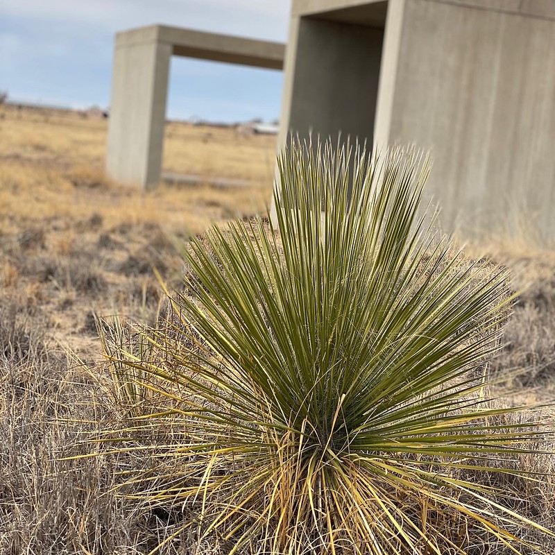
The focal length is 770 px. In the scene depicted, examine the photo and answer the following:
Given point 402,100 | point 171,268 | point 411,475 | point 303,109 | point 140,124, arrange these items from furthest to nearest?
point 140,124 > point 303,109 > point 402,100 > point 171,268 > point 411,475

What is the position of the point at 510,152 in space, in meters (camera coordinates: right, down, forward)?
(3.08, -1.64, 10.16)

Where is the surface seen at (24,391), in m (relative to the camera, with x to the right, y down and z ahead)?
(-1.27, 0.57, 3.87)

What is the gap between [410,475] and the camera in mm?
2688

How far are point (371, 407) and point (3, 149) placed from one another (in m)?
28.3

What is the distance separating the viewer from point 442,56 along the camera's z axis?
381 inches

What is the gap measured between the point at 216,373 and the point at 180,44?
16.1 metres

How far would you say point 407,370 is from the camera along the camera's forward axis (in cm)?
286

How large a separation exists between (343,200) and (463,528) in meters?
1.36

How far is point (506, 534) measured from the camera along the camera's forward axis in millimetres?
2619

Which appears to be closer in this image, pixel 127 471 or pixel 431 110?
pixel 127 471

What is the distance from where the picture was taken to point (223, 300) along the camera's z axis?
297cm

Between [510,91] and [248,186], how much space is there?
11.8 m

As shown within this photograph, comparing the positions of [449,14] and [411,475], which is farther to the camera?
[449,14]

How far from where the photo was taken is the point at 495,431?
3676 millimetres

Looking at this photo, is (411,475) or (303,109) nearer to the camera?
(411,475)

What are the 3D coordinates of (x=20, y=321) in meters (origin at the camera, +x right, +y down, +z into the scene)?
(-1.79, 0.31, 5.36)

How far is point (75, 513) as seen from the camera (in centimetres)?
286

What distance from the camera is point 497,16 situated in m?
9.80

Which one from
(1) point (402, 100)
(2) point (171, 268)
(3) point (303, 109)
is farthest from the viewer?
(3) point (303, 109)

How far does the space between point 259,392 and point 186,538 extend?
60cm

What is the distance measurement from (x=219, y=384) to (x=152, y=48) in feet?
54.7

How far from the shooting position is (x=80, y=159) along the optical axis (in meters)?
27.9
